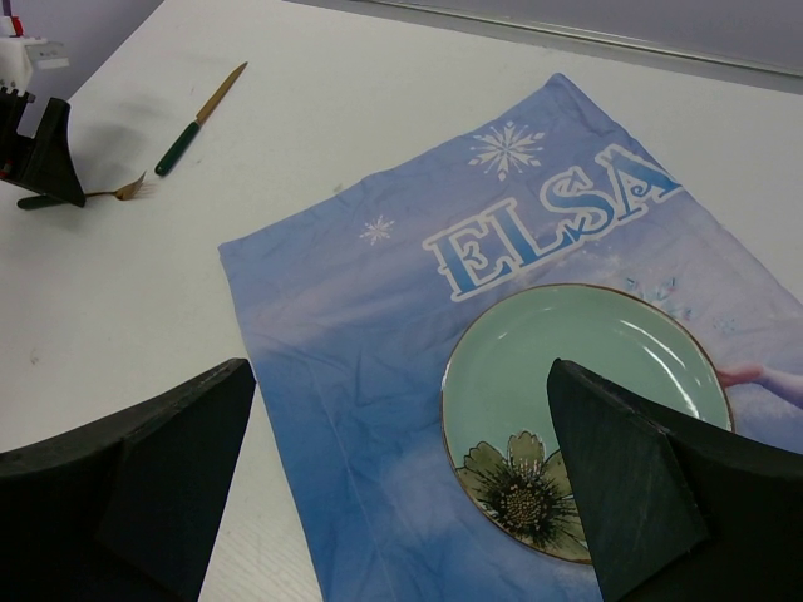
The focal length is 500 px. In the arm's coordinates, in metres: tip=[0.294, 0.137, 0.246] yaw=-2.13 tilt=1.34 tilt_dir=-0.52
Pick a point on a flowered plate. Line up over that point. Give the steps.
Flowered plate: at (506, 458)
Going straight down, the gripper lands at: (464, 476)
Offset right in the picture ≈ 0.031 m
Offset up in the picture ≈ 0.013 m
Picture right, in the arm's axes = (cos(yaw), sin(yaw)) = (cos(-2.13), sin(-2.13)) = (-0.531, -0.848)
Picture up, in the arm's axes = (-sin(yaw), cos(yaw)) = (0.848, -0.531)
Move = offset right × picture right + offset up × picture up = 0.031 × (-0.531, -0.848) + 0.013 × (0.848, -0.531) = (-0.005, -0.033) m
New position = tip + move = (0.294, 0.137) + (-0.005, -0.033) = (0.289, 0.104) m
Distance to move = √((-0.005)² + (-0.033)²) = 0.033 m
Lined up already (within 0.02 m)? 0.033 ≥ 0.02, so no
